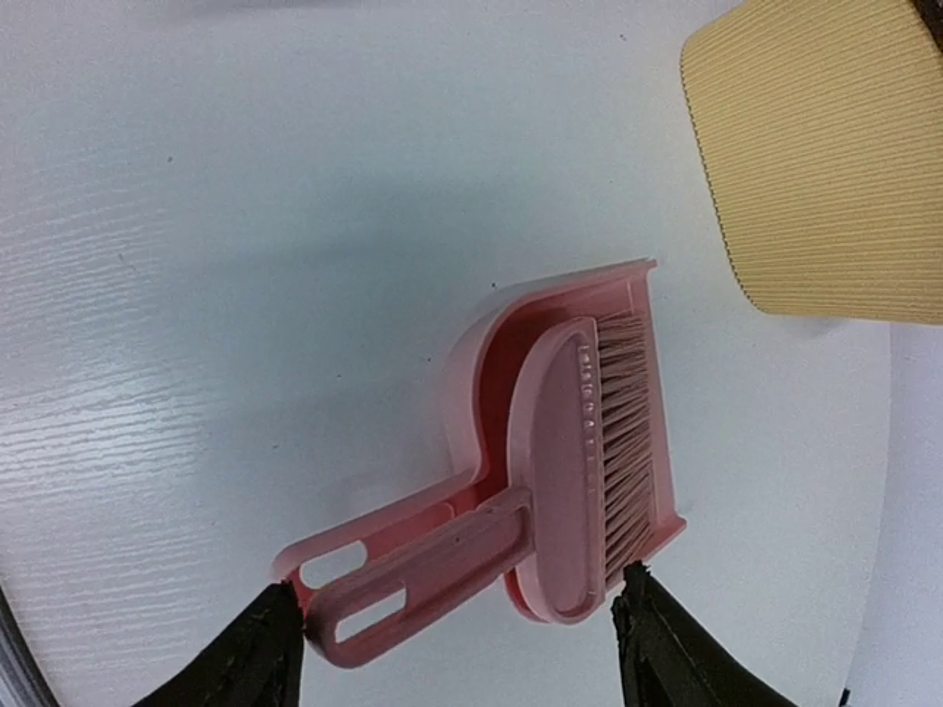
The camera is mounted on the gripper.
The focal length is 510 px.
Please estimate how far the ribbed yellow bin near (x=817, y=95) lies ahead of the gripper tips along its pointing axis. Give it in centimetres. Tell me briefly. Around 15.1 centimetres forward.
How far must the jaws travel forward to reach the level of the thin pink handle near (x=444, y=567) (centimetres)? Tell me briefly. The thin pink handle near (x=444, y=567): 2.9 centimetres.
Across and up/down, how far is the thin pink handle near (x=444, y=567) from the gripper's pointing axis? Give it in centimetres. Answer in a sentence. Go 0.4 centimetres left and 2.1 centimetres down.
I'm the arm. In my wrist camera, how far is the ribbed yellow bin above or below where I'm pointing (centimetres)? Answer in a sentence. You need 12.0 centimetres up.
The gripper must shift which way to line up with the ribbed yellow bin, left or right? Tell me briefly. Easy: right.
